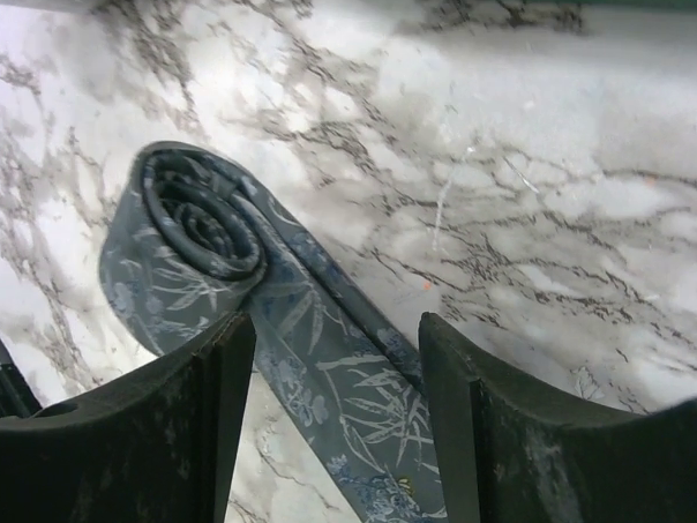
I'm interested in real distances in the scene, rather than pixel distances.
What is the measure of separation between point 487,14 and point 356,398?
0.157 meters

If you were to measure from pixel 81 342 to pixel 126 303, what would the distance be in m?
0.170

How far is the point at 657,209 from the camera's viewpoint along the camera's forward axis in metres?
0.138

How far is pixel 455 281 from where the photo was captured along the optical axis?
0.572ft

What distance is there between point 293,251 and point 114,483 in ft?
0.505

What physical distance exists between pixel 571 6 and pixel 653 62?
0.033 m

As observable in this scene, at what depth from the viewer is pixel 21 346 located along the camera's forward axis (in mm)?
392

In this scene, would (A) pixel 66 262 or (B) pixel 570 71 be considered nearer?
(B) pixel 570 71

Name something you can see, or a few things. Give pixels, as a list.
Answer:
- coil [199, 234]

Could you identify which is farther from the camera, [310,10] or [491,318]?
[310,10]

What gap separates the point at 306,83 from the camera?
21.3 centimetres

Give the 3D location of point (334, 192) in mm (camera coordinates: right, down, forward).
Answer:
(-7, -31, 205)

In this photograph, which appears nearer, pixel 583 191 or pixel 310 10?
pixel 583 191

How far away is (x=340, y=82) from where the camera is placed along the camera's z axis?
7.95 inches

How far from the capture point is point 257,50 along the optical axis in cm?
22.9

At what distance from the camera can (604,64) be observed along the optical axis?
0.145 meters

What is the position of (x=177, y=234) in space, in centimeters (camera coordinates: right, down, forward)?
(-6.8, -1.0, 17.9)

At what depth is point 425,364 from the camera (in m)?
0.132
